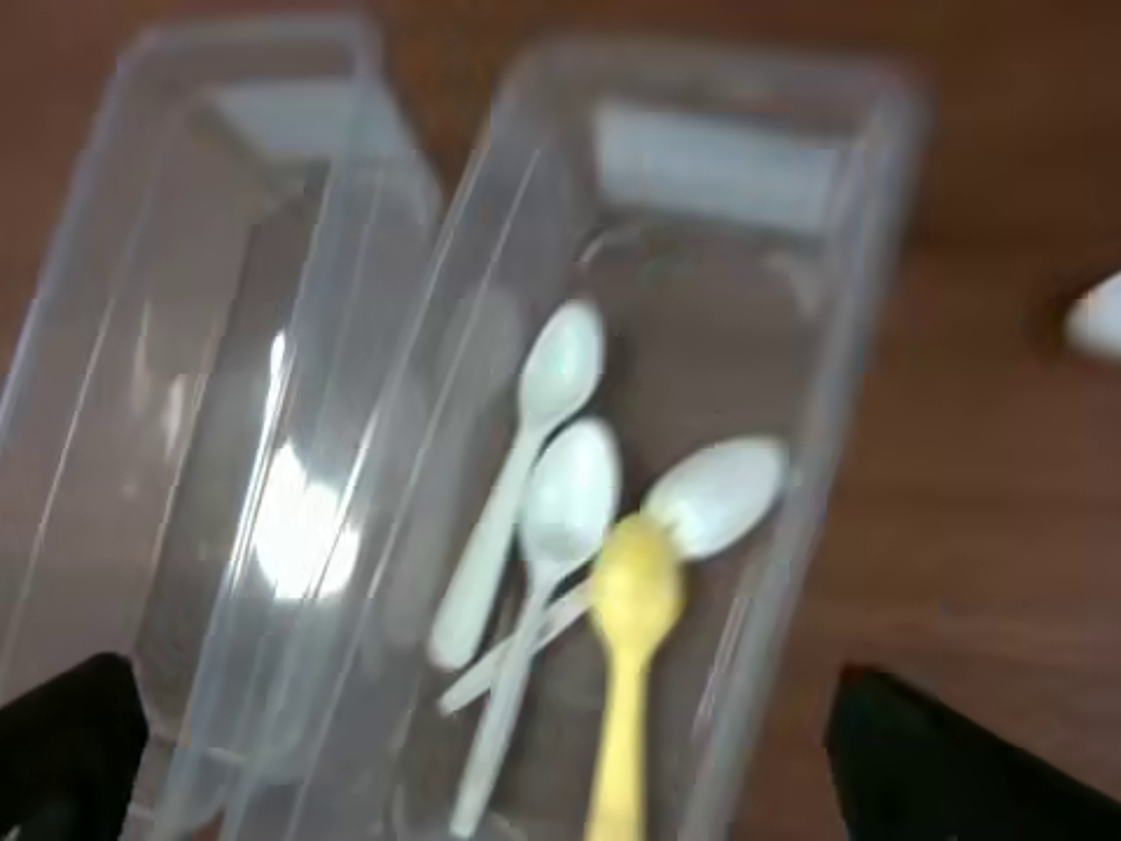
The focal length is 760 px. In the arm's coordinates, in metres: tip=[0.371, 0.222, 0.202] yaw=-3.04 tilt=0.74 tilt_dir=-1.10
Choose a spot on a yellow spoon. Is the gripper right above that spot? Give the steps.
Yellow spoon: pixel (627, 655)
Spot straight below the gripper: (654, 642)
Error right in the image ≈ -0.011 m
Error up in the image ≈ -0.005 m
Image right, in the arm's axes = (cos(yaw), sin(yaw)) = (cos(-3.04), sin(-3.04)) = (-0.995, -0.101)
Image up, in the arm's axes = (-sin(yaw), cos(yaw)) = (0.101, -0.995)
Move = error right × image right + error up × image up = -0.011 × (-0.995, -0.101) + (-0.005) × (0.101, -0.995) = (0.010, 0.006) m
Goal = tip + move = (0.371, 0.222) + (0.010, 0.006) = (0.381, 0.228) m
Length of the move = √(0.010² + 0.006²) = 0.012 m
Lined up (within 0.02 m)? 0.012 < 0.02, so yes
